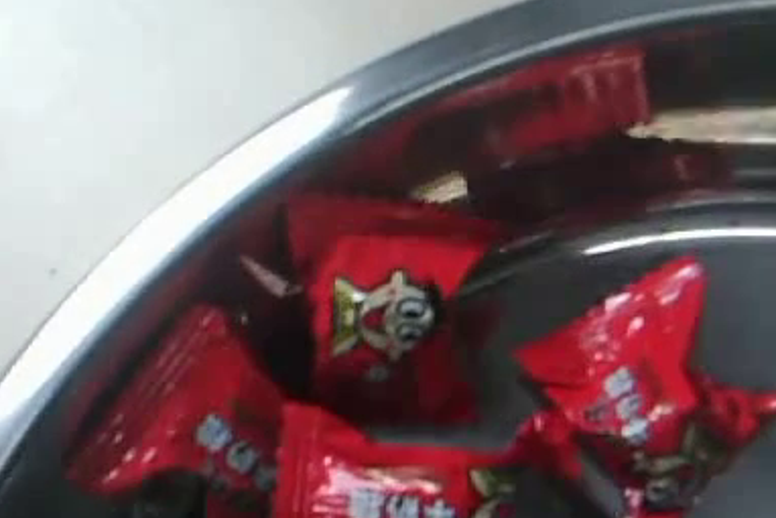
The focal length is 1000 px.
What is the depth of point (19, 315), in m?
0.174
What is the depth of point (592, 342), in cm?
13.7
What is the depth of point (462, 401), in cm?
14.3
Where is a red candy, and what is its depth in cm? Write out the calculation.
Position in the image: (657, 419)
Opposite edges: (607, 300), (715, 472)
Size in the image = √((715 − 607)² + (472 − 300)²) = 203 px
Physical size ≈ 2.7 cm
Distance from the camera = focal length × physical size / size in the image = 1000 × 2.7 / 203 = 13.3 cm
